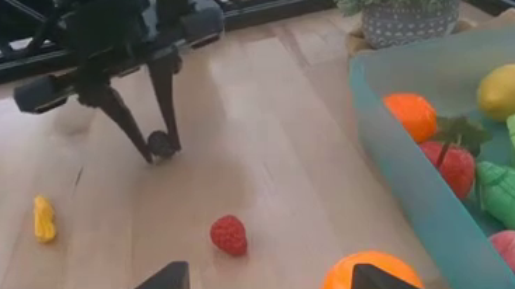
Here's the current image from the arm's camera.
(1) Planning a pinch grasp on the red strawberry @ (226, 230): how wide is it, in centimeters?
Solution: 2.4 centimeters
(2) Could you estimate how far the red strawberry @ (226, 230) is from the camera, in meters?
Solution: 0.304 meters
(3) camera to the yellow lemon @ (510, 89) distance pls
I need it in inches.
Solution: 13.4 inches
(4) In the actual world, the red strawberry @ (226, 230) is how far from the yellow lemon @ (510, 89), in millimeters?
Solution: 241 millimeters
